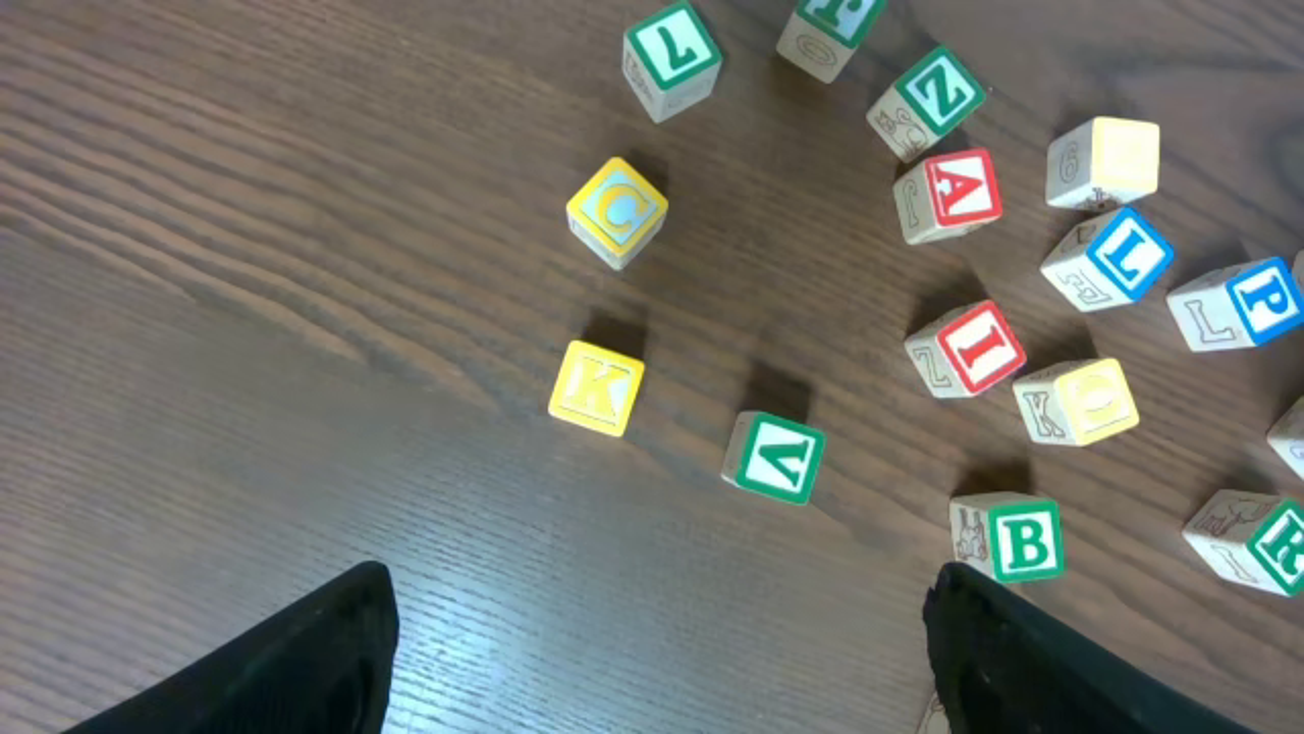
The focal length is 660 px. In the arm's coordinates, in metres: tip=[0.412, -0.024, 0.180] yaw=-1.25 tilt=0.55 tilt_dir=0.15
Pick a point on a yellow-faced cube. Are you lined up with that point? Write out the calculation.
Yellow-faced cube: at (618, 206)
Going straight down, the gripper lands at: (608, 486)
Offset right in the image ≈ 0.001 m
Offset up in the image ≈ 0.109 m
Image right, in the arm's axes = (cos(yaw), sin(yaw)) = (cos(-1.25), sin(-1.25)) = (0.315, -0.949)
Image up, in the arm's axes = (-sin(yaw), cos(yaw)) = (0.949, 0.315)
Move = offset right × image right + offset up × image up = 0.001 × (0.315, -0.949) + 0.109 × (0.949, 0.315) = (0.104, 0.033) m
Target = tip + move = (0.412, -0.024) + (0.104, 0.033) = (0.516, 0.009) m
Distance to move = √(0.104² + 0.033²) = 0.109 m
Lined up (within 0.02 m)? 0.109 ≥ 0.02, so no
